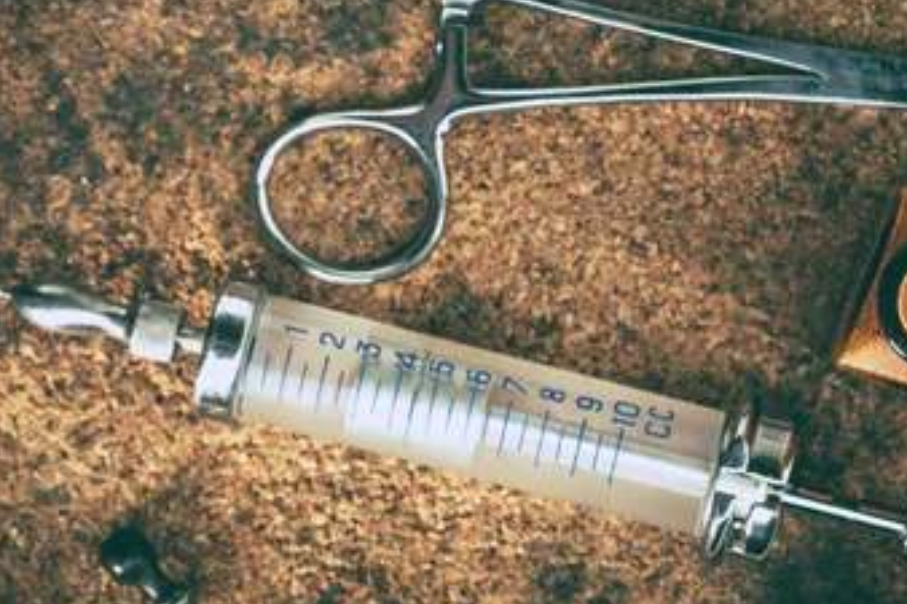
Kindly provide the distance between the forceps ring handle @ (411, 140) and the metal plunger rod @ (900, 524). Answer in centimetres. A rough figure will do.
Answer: 8 centimetres
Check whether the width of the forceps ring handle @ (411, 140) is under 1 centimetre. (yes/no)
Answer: no
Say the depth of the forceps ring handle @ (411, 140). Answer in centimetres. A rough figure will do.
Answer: 21 centimetres
